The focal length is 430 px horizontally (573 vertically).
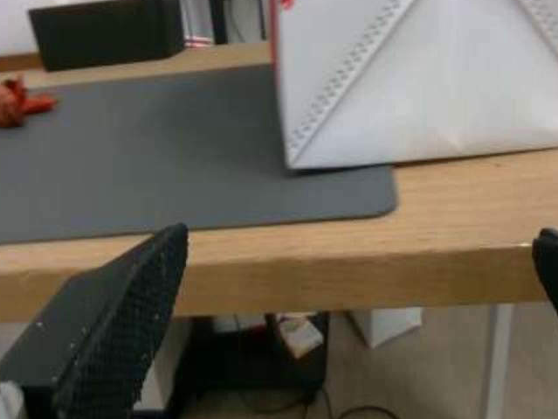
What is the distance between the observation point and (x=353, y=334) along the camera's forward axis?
4.527 feet

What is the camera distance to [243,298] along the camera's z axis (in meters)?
0.194

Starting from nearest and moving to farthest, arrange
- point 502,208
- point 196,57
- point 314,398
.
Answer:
1. point 502,208
2. point 196,57
3. point 314,398

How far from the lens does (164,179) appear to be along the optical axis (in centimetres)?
28.2

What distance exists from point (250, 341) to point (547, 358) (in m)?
0.893

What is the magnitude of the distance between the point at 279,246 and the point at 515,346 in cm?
129.8

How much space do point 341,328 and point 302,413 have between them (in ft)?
1.019

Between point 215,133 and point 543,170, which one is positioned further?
point 215,133

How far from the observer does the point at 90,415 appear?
0.254 ft

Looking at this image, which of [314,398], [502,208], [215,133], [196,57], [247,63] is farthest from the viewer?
[314,398]

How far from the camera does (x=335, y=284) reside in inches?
7.21

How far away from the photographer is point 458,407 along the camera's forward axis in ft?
3.599

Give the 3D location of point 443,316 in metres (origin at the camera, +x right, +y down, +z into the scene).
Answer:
(0.557, 0.272, 1.387)

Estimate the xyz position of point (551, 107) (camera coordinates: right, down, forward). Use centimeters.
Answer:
(15.7, -4.4, 23.0)

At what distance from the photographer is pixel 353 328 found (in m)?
1.403

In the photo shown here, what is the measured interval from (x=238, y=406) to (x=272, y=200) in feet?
3.550

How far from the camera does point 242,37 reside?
6.133ft

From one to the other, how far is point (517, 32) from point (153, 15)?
640 millimetres

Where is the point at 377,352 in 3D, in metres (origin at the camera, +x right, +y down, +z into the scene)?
(0.309, 0.334, 1.299)

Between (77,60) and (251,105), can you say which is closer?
(251,105)

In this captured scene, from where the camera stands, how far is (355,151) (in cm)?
24.3

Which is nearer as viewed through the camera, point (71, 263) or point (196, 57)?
point (71, 263)

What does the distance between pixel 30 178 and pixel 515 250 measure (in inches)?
12.47
